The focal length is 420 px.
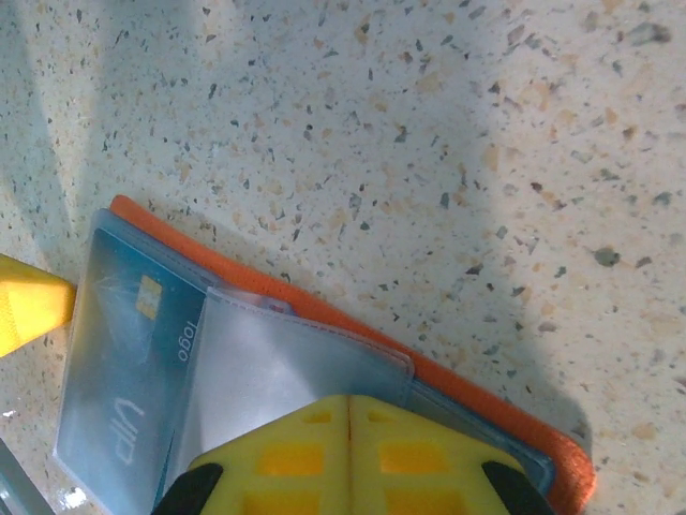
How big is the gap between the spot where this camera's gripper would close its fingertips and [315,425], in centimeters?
1.9

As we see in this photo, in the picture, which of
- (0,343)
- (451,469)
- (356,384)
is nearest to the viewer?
(451,469)

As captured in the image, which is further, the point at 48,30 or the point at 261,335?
the point at 48,30

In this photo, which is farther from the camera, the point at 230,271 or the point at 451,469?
the point at 230,271

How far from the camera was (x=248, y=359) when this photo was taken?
0.100m

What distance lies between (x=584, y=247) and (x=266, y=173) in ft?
0.245

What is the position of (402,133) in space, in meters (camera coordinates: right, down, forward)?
(0.012, -0.027, 0.090)

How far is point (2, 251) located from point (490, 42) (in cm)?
21.2

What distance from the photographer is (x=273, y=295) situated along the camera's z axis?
107mm

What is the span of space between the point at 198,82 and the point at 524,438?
12.1 centimetres

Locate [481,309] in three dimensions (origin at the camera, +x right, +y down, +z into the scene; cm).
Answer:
(2.8, 1.0, 8.4)

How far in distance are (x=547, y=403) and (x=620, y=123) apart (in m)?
0.052

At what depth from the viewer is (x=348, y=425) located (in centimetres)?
7.6

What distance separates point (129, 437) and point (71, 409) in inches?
1.30

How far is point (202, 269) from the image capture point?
0.111 meters

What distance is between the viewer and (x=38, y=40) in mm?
159

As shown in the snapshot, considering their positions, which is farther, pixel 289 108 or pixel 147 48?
pixel 147 48

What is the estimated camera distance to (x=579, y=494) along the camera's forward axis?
3.03 inches

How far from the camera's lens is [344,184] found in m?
0.098

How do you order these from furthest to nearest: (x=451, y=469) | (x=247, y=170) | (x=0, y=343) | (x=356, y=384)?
(x=0, y=343)
(x=247, y=170)
(x=356, y=384)
(x=451, y=469)

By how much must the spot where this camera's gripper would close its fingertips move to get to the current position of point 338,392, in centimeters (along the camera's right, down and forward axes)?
(-0.3, -0.6, 0.0)

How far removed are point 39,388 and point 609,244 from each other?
21.2cm

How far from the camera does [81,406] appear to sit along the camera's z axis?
0.451 ft

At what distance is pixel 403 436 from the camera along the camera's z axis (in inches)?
2.82

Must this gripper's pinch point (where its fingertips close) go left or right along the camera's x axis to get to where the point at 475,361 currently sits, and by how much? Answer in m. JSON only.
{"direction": "right", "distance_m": 0.025}

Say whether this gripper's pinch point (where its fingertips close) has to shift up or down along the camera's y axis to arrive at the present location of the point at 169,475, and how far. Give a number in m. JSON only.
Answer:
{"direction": "down", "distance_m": 0.025}

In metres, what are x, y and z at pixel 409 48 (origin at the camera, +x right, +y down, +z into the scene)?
(0.014, -0.045, 0.088)
